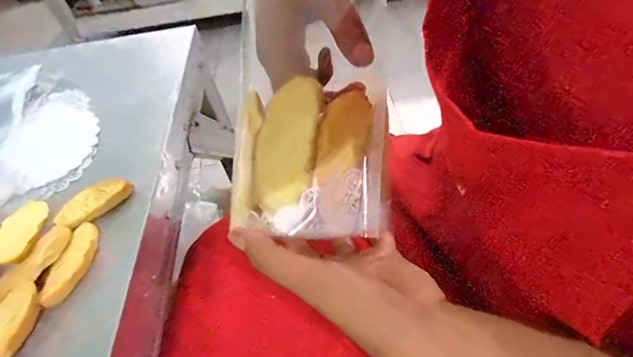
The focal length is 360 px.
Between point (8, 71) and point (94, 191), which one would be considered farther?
point (8, 71)

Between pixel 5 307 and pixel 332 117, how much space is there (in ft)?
1.124

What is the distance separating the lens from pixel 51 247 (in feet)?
1.198

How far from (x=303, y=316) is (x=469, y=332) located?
0.281 m

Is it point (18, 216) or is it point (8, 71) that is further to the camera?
point (8, 71)

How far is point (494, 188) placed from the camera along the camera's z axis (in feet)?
0.745

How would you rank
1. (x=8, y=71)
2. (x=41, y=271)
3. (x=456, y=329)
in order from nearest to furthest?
(x=456, y=329), (x=41, y=271), (x=8, y=71)

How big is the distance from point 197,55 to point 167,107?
0.530ft

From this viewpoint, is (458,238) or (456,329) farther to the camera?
(458,238)

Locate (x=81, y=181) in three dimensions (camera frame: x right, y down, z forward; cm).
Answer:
(-29.4, 0.4, 44.9)

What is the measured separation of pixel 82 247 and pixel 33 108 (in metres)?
0.331

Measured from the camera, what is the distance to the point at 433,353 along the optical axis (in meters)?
0.207

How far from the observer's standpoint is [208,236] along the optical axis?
21.96 inches

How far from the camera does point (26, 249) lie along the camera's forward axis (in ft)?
1.160

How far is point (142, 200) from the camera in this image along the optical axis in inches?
16.22

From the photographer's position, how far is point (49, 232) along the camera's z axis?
0.374 meters

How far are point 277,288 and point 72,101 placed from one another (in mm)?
423

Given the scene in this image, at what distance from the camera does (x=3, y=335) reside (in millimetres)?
305

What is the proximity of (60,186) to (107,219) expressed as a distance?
0.337 ft

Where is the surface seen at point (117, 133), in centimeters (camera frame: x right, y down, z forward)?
(-27.7, -6.3, 49.8)

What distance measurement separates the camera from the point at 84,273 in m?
0.355

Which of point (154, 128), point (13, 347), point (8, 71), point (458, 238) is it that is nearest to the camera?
point (458, 238)

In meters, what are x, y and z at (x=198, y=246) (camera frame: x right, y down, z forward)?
(-0.180, 0.103, 0.547)
